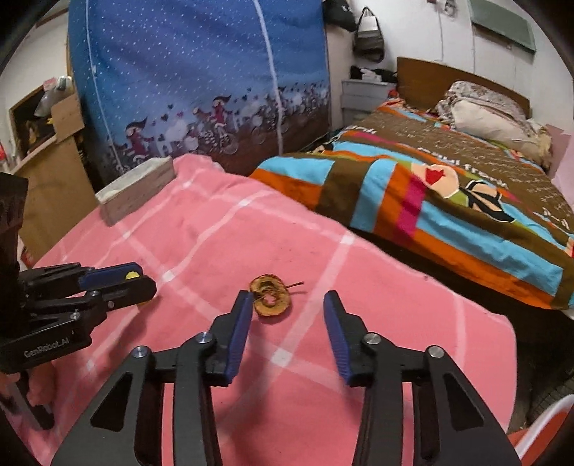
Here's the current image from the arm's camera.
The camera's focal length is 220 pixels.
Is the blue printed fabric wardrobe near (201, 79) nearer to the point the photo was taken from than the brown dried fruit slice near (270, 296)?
nope
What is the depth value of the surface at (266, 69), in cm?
78.8 centimetres
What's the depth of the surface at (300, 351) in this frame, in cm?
10.6 centimetres
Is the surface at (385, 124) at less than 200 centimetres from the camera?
yep
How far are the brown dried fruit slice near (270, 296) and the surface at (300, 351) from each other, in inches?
1.5 inches
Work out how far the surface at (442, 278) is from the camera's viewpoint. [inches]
12.9 inches
